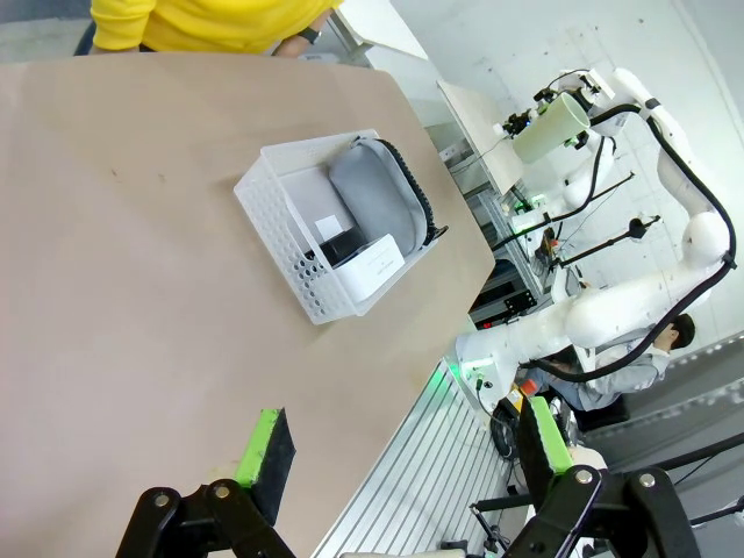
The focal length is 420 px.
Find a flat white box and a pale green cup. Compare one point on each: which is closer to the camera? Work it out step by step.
Flat white box: pixel (374, 263), depth: about 51.6 cm
Pale green cup: pixel (549, 127), depth: about 75.9 cm
Depths: 51.6 < 75.9
Closer to the camera: flat white box
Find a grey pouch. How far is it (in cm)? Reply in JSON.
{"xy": [374, 201], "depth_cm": 61.7}
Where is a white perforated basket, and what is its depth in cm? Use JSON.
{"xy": [285, 222], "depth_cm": 45.1}
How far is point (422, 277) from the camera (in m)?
0.747
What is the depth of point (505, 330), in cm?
97.6
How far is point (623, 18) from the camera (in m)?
1.855
